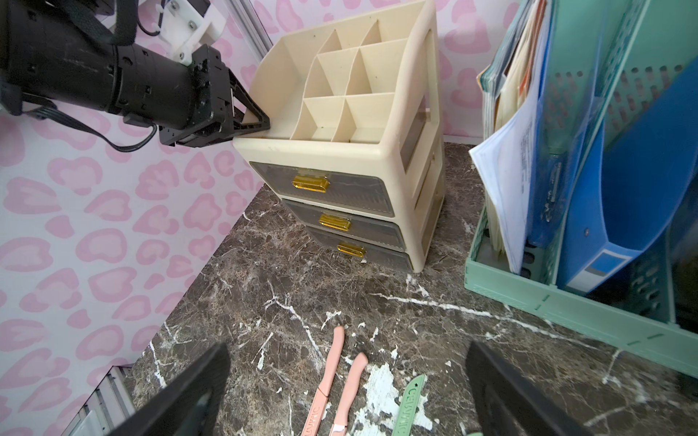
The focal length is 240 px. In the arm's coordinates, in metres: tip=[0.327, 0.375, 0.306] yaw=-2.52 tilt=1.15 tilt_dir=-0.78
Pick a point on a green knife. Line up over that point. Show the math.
Green knife: pixel (413, 389)
Spot straight below the gripper: (429, 402)
Error right in the picture ≈ -0.018 m
Error up in the picture ≈ 0.013 m
Picture right, in the arm's axes = (cos(yaw), sin(yaw)) = (cos(-2.52), sin(-2.52)) = (-0.813, -0.582)
Picture up, in the arm's axes = (-sin(yaw), cos(yaw)) = (0.582, -0.813)
Move = error right × picture right + error up × picture up = -0.018 × (-0.813, -0.582) + 0.013 × (0.582, -0.813) = (0.022, 0.000) m
Goal = tip + move = (0.327, 0.375) + (0.022, 0.000) = (0.349, 0.375) m
Distance to move = √(0.022² + 0.000²) = 0.022 m
Already lined up (within 0.02 m)? 0.022 ≥ 0.02, so no
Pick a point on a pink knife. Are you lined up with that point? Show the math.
Pink knife: pixel (316, 407)
Spot straight below the gripper: (429, 402)
Error right in the picture ≈ -0.156 m
Error up in the picture ≈ -0.004 m
Picture right, in the arm's axes = (cos(yaw), sin(yaw)) = (cos(-2.52), sin(-2.52)) = (-0.813, -0.582)
Picture up, in the arm's axes = (-sin(yaw), cos(yaw)) = (0.582, -0.813)
Move = error right × picture right + error up × picture up = -0.156 × (-0.813, -0.582) + (-0.004) × (0.582, -0.813) = (0.124, 0.094) m
Goal = tip + move = (0.327, 0.375) + (0.124, 0.094) = (0.451, 0.469) m
Distance to move = √(0.124² + 0.094²) = 0.156 m
Lined up (within 0.02 m)? 0.156 ≥ 0.02, so no
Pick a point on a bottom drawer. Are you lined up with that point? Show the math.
Bottom drawer: pixel (393, 259)
Spot straight below the gripper: (429, 402)
Error right in the picture ≈ -0.015 m
Error up in the picture ≈ 0.167 m
Picture right, in the arm's axes = (cos(yaw), sin(yaw)) = (cos(-2.52), sin(-2.52)) = (-0.813, -0.582)
Picture up, in the arm's axes = (-sin(yaw), cos(yaw)) = (0.582, -0.813)
Move = error right × picture right + error up × picture up = -0.015 × (-0.813, -0.582) + 0.167 × (0.582, -0.813) = (0.109, -0.127) m
Goal = tip + move = (0.327, 0.375) + (0.109, -0.127) = (0.436, 0.248) m
Distance to move = √(0.109² + (-0.127)²) = 0.167 m
Lined up (within 0.02 m)? 0.167 ≥ 0.02, so no
